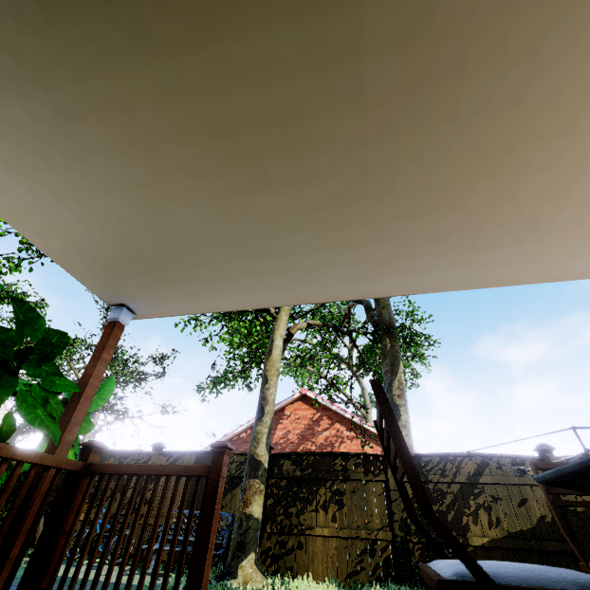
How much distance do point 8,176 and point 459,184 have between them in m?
3.22

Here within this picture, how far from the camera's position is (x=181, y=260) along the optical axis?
112 inches

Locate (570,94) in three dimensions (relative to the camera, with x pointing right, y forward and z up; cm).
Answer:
(149, 162, 108)

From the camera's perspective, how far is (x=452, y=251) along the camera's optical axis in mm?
2578

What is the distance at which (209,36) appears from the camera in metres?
1.51

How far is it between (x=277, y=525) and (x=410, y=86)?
316 inches

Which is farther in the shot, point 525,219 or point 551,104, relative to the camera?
point 525,219

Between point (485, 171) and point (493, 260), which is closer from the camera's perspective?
point (485, 171)

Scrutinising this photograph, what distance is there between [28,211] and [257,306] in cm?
212

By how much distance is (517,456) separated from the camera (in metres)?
6.41

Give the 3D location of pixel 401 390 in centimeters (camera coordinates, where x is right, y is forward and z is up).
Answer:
(382, 1084, -340)

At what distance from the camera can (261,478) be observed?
5.85 meters

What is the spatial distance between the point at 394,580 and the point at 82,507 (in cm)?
625

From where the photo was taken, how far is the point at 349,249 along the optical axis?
2623mm

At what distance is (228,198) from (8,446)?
2143 mm

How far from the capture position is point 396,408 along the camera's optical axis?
10.5 meters

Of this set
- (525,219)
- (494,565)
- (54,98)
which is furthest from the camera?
(525,219)

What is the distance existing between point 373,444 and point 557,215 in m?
14.9

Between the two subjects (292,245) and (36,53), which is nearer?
(36,53)

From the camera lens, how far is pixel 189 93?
1.72 m

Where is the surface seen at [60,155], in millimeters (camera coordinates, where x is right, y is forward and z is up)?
(-1586, 2063, 948)

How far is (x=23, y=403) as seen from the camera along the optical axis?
222 centimetres

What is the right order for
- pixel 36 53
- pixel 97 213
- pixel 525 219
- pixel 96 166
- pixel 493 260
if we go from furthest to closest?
1. pixel 493 260
2. pixel 97 213
3. pixel 525 219
4. pixel 96 166
5. pixel 36 53
